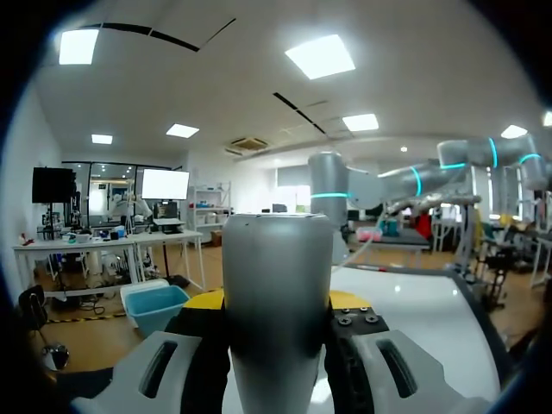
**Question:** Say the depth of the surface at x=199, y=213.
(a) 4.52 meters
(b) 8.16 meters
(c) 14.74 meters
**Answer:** a

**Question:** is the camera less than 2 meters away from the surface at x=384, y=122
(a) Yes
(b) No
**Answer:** b

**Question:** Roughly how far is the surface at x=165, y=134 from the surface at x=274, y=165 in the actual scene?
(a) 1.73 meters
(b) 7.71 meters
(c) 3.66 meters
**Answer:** c

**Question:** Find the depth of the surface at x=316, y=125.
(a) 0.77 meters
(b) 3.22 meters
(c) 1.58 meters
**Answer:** b

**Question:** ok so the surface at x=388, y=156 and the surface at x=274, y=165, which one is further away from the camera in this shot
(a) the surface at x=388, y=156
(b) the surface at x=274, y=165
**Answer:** b

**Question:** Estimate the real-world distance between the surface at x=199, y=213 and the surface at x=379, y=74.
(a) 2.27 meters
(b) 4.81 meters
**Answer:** b

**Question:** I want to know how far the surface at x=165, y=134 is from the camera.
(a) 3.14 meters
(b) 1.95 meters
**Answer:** a

